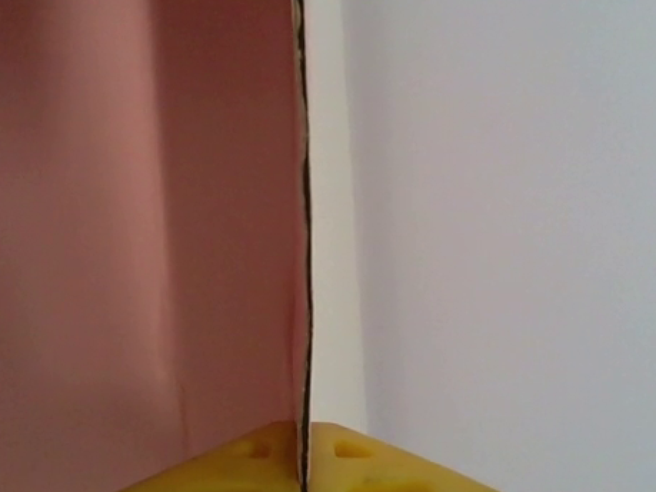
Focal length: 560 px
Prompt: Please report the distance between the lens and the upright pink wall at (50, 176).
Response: 115 mm

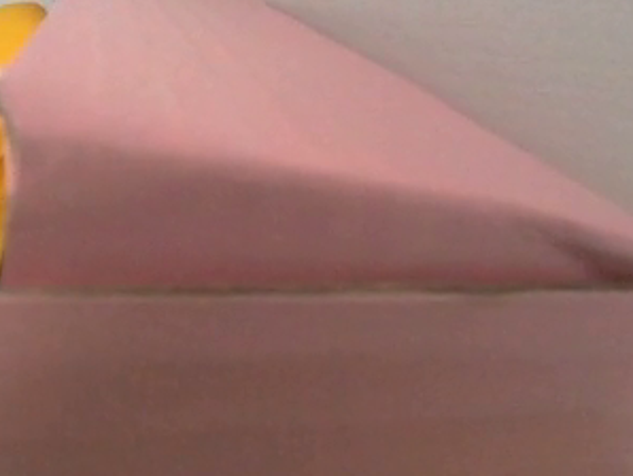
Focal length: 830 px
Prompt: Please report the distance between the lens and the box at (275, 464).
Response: 47 mm

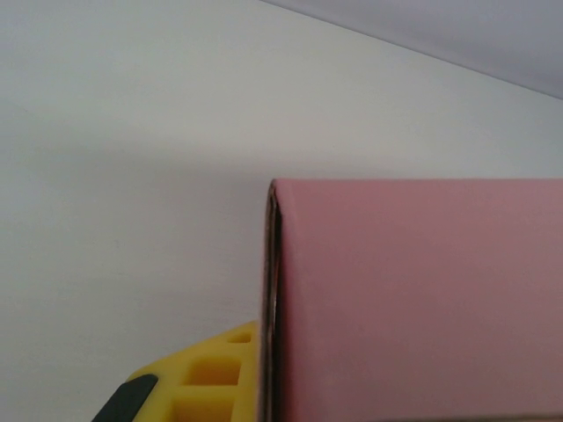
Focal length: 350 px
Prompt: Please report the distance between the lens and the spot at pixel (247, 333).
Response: 83 mm

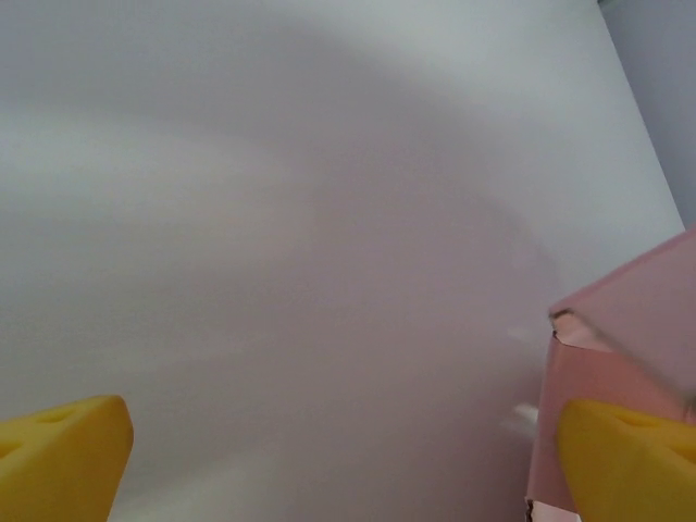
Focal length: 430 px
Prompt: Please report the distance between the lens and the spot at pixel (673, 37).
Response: 621 mm

